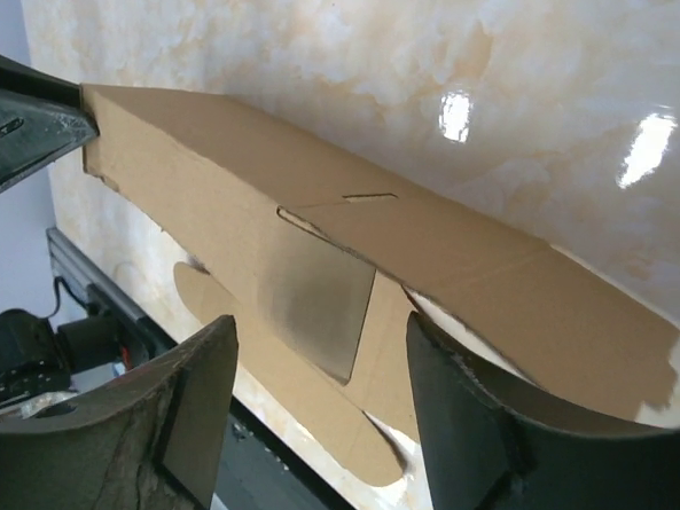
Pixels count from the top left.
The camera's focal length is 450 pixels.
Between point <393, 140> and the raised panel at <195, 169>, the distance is 3.7 inches.
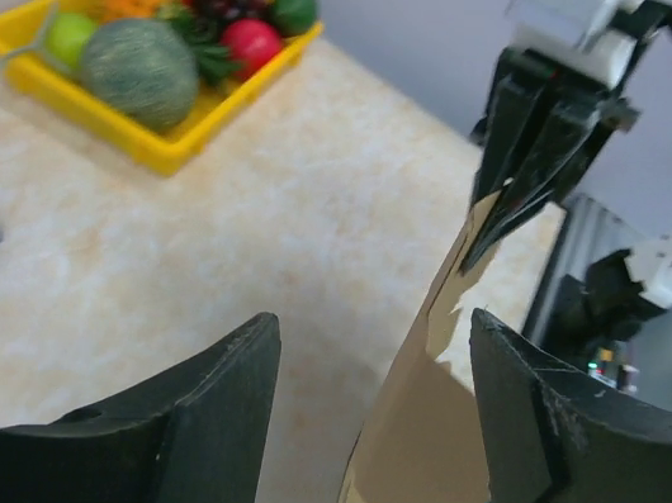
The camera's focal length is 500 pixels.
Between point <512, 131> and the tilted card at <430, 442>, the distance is 6.6 inches.
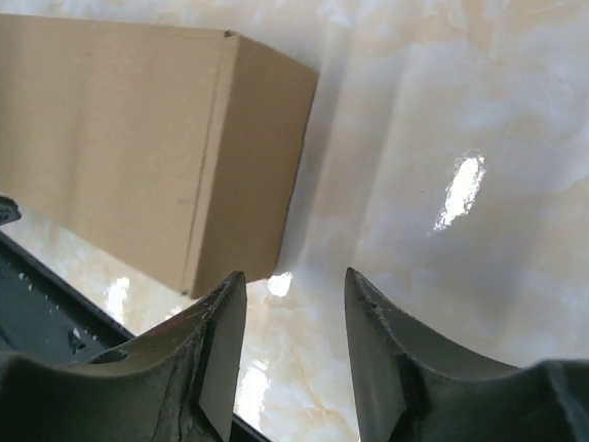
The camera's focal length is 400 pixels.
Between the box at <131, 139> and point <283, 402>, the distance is 5.3 inches.
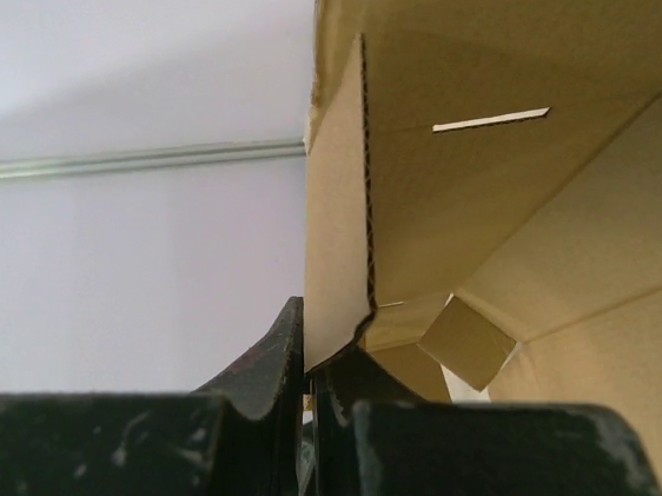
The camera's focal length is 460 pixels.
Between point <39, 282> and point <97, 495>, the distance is 35.7 inches.
